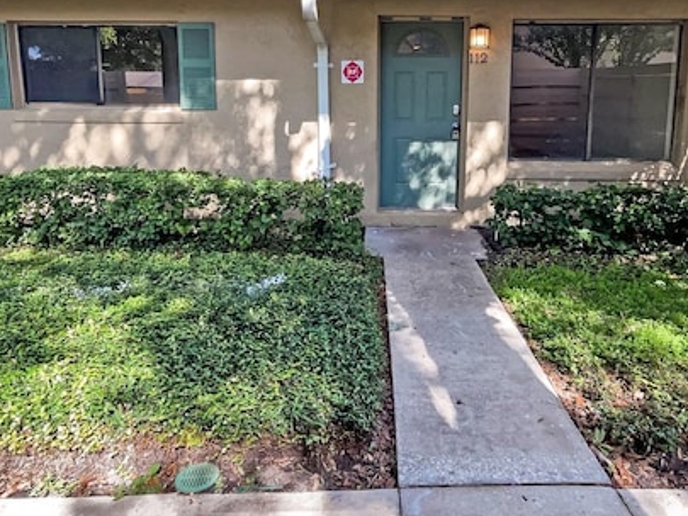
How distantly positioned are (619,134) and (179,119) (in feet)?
15.9

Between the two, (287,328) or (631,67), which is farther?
(631,67)

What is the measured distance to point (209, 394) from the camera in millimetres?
3111

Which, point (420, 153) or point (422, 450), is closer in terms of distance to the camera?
point (422, 450)

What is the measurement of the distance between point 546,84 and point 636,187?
1.64m

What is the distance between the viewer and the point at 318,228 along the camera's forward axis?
18.7 feet

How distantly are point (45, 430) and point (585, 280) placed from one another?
12.8 feet

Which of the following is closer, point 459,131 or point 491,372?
point 491,372

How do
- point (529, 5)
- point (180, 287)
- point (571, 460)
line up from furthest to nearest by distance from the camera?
point (529, 5), point (180, 287), point (571, 460)

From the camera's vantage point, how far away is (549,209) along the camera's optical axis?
5965 millimetres

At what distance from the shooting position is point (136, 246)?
5874 mm

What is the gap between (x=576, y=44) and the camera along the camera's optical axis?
683cm

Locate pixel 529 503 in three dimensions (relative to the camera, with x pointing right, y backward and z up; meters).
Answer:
(0.69, -2.37, -0.91)

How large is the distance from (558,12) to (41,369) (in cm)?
591

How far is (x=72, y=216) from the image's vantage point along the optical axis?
588cm

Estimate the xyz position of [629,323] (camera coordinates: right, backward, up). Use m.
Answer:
(1.84, -4.08, -0.42)

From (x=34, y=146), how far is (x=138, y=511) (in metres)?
5.86

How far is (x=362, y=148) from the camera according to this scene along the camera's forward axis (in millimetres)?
7021

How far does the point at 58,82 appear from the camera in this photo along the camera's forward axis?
7208mm

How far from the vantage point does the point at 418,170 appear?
23.6 feet

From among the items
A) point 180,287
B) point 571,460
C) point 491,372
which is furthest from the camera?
point 180,287

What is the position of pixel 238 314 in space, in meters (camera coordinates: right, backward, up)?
(-0.66, -4.06, -0.35)

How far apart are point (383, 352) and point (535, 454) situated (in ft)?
3.97
